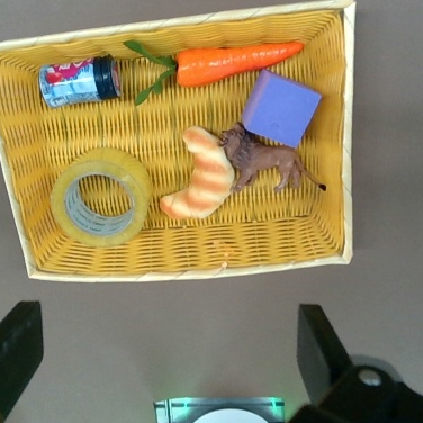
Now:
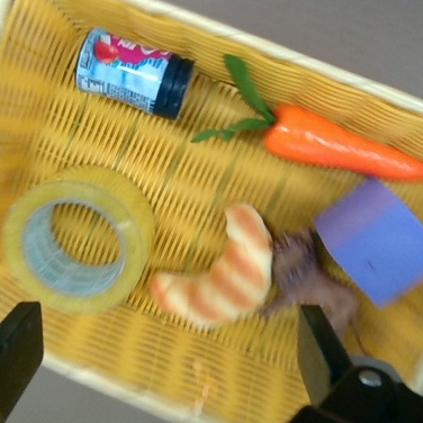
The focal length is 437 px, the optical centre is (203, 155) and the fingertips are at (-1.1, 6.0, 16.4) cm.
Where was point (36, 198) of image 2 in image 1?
[61, 185]
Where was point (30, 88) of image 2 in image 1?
[25, 122]
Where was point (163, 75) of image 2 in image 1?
[94, 74]
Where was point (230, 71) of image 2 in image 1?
[133, 50]
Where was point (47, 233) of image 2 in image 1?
[83, 206]
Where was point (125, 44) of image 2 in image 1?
[63, 66]
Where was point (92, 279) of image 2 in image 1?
[124, 220]
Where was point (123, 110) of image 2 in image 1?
[87, 107]
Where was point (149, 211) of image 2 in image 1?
[137, 161]
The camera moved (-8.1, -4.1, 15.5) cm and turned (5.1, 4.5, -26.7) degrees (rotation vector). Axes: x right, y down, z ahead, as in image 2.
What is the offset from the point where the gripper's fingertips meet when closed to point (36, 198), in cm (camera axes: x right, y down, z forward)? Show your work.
In image 1: (61, 185)
Lens distortion: small
With the camera's turn undone = (61, 185) rotated by (-5.1, -4.5, 26.7) degrees = (15, 147)
Parallax in y = 147 − 198 = -51 px
Pixels from centre = 147 − 155 = -8 px
Depth = (focal length × move down − pixels from centre × move ahead) / parallax = (437 × (-4.1) − (-8) × 15.5) / (-51) = (-1791.7 − (-124)) / (-51) = -1667.7 / (-51) = 32.7 cm
Right of the camera = (x − centre x) × depth / focal length = (36 − 203) × 32.7 / 437 = -12.5 cm
Down from the camera = (y − centre y) × depth / focal length = (198 − 155) × 32.7 / 437 = 3.2 cm
Offset = (right, down, depth) − fingertips = (-12.5, 3.2, 32.7) − (-1.1, 6.0, 16.4) = (-11.4, -2.8, 16.3) cm
Would closing now pinch that exact spot? no
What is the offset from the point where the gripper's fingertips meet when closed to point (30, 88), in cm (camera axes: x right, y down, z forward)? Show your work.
In image 1: (25, 122)
Lens distortion: small, but the shift is too small to rely on once the turn is undone
Depth ≈ 34.2 cm
Right of the camera = (x − centre x) × depth / focal length = (30 − 203) × 34.2 / 437 = -13.5 cm
Down from the camera = (y − centre y) × depth / focal length = (88 − 155) × 34.2 / 437 = -5.2 cm
Offset = (right, down, depth) − fingertips = (-13.5, -5.2, 34.2) − (-1.1, 6.0, 16.4) = (-12.4, -11.2, 17.8) cm
Would closing now pinch that exact spot? no
